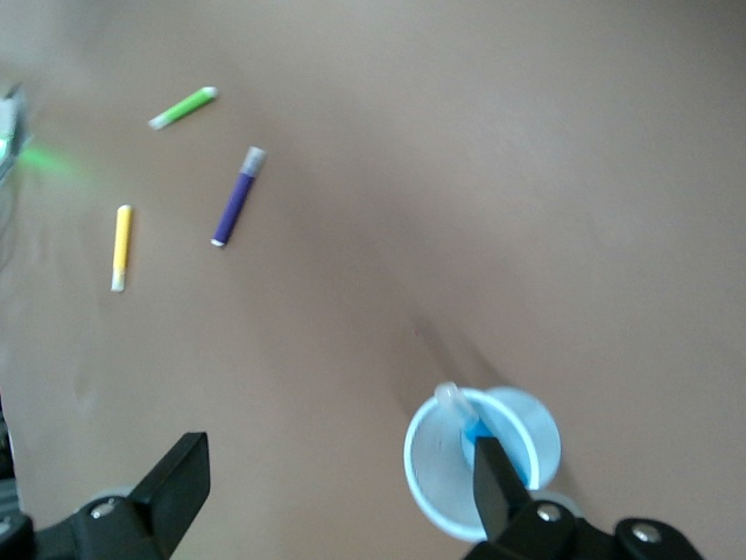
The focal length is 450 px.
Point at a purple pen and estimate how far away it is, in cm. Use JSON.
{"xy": [254, 158], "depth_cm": 55.6}
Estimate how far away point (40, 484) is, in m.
0.725
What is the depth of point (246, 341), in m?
0.527
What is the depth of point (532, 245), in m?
0.372
